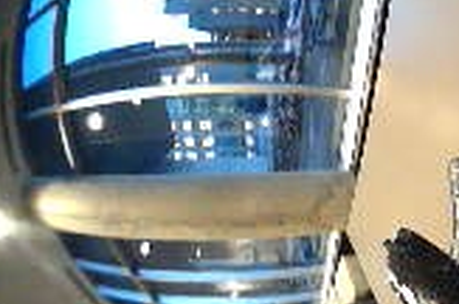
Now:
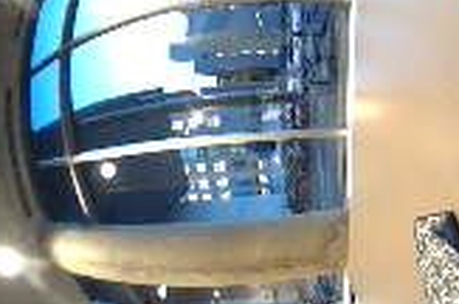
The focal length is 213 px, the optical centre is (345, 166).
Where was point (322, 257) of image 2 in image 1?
[314, 216]
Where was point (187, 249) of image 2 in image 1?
[175, 202]
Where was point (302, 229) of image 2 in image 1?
[298, 186]
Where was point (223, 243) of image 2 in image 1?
[214, 197]
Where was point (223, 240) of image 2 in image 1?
[214, 194]
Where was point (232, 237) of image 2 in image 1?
[223, 192]
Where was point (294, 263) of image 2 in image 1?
[286, 219]
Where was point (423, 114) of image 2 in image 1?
out of view
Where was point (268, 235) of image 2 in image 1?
[261, 191]
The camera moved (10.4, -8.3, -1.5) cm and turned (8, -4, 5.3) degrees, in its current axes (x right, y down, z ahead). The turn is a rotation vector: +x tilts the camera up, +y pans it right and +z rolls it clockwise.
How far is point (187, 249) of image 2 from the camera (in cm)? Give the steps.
In image 1: (175, 202)
Lens distortion: too large to triangulate
Depth by eye ≈ 143.3 cm
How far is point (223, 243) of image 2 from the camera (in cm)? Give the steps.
In image 1: (214, 197)
Lens distortion: too large to triangulate
Depth by eye ≈ 153.6 cm
